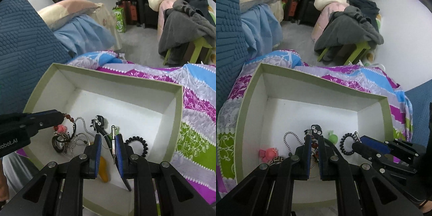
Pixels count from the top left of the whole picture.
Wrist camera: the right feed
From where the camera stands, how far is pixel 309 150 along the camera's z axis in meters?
0.088

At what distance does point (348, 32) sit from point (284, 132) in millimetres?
684

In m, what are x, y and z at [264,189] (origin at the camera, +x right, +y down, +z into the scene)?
(-0.037, 0.054, 0.043)

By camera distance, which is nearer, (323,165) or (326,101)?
(323,165)

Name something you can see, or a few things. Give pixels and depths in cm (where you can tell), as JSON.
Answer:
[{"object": "ball chain", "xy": [285, 137]}, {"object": "pink charm", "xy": [269, 154], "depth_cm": 15.7}, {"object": "green-rimmed box", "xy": [253, 93], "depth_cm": 11.0}]

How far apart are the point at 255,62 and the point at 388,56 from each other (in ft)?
2.946

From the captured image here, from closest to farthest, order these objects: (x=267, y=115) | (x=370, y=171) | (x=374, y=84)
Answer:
(x=370, y=171), (x=267, y=115), (x=374, y=84)

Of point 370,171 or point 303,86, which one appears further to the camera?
point 303,86

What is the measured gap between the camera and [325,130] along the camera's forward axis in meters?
0.230

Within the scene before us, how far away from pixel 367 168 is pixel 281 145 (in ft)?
0.560

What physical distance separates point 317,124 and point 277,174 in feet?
0.561

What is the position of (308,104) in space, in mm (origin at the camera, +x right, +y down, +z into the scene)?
(-36, -7, 233)

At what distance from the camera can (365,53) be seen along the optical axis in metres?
0.763

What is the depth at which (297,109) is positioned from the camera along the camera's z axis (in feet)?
0.723

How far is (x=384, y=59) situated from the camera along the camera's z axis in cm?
68.6

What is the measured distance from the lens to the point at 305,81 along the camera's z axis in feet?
0.482

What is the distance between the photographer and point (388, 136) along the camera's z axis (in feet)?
0.568

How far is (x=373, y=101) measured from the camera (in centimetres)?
20.0
